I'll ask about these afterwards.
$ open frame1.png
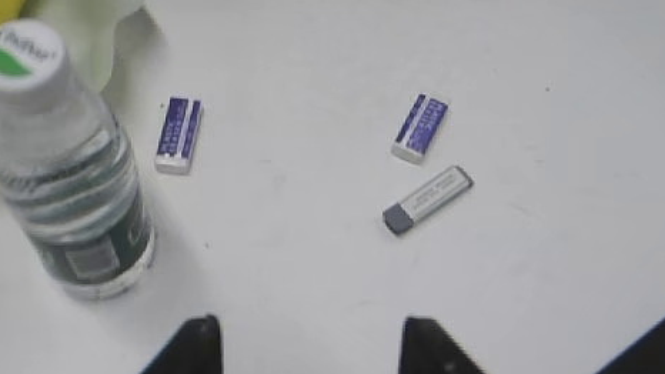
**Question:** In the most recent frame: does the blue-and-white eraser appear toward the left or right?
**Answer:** left

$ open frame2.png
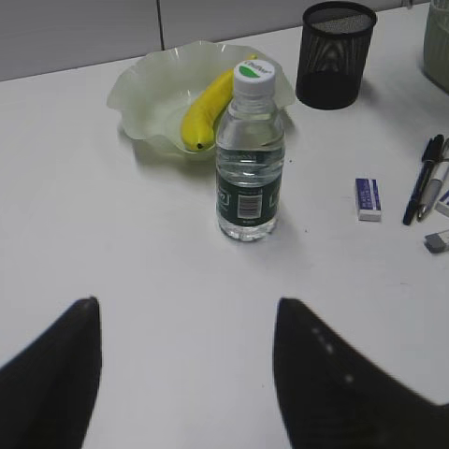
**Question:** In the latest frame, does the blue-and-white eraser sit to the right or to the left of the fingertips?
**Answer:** right

